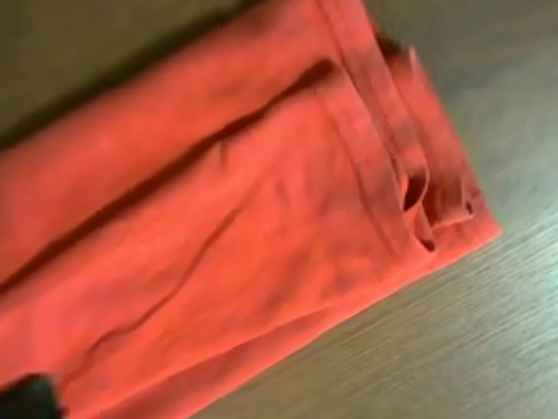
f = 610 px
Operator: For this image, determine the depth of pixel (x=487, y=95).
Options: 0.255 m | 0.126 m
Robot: 0.255 m
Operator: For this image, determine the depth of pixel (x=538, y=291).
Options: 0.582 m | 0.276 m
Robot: 0.276 m
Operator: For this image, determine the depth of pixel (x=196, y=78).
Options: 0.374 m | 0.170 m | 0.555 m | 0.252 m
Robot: 0.252 m
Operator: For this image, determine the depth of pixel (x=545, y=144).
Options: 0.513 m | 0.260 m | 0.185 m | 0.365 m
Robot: 0.260 m
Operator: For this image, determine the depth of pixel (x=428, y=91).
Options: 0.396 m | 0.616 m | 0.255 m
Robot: 0.255 m
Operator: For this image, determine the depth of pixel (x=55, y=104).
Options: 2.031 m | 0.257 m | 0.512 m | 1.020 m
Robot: 0.257 m
